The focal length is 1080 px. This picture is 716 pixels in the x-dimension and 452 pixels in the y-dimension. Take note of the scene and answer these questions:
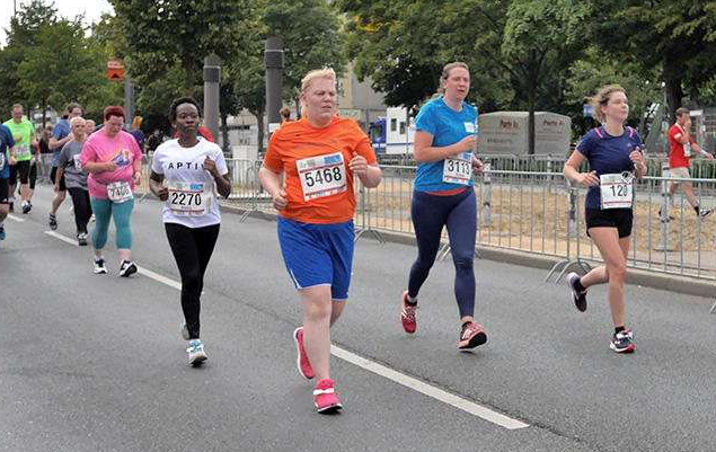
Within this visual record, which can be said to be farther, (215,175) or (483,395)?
(215,175)

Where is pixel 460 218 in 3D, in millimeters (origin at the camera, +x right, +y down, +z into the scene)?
(695, -53, 7293)

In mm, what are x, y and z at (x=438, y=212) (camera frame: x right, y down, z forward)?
(547, -92, 7355)

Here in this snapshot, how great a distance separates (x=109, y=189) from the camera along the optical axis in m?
11.4

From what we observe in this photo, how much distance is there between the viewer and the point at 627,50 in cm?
3068

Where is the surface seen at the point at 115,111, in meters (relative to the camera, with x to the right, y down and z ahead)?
(-2.53, -1.20, 11.24)

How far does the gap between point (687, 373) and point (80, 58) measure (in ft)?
144

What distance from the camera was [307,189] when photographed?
5821 mm

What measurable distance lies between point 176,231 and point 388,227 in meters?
8.96

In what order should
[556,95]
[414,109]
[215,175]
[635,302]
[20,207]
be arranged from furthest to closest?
[556,95] → [414,109] → [20,207] → [635,302] → [215,175]

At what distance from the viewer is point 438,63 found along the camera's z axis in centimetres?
4087

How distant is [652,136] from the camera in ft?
176

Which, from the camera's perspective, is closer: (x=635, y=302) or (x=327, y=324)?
(x=327, y=324)

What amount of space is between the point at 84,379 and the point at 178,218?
4.17 feet

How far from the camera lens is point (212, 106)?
26332 mm

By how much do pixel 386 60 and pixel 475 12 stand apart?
25.8 feet

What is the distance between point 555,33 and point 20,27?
31579 millimetres

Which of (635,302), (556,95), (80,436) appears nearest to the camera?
(80,436)

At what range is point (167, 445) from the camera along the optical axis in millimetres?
5122

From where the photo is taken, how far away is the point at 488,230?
47.0ft

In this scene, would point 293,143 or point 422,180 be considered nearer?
point 293,143

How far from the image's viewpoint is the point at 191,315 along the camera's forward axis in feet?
23.1

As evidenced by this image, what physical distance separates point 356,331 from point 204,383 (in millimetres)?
1911
